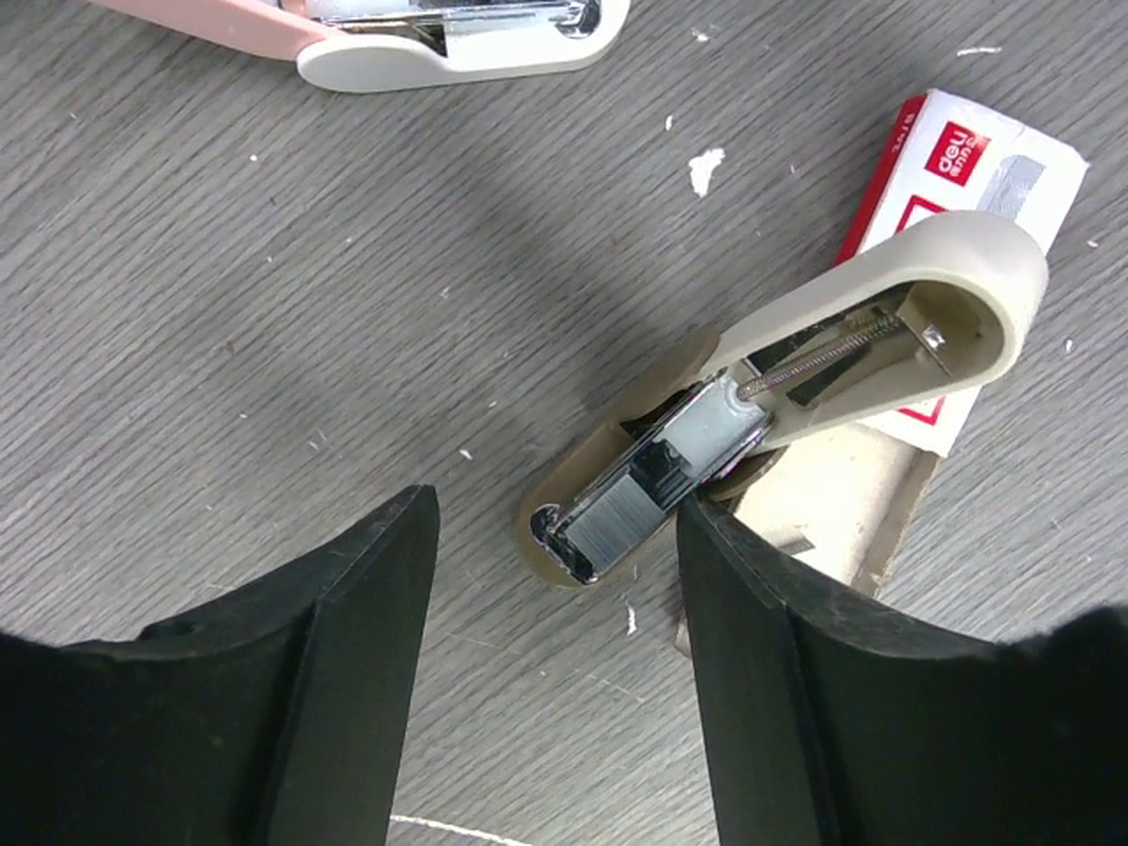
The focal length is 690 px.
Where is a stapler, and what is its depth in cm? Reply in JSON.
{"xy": [922, 318], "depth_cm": 9.9}
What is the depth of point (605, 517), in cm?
14.6
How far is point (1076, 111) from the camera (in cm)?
15.3
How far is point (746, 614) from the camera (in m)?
0.090
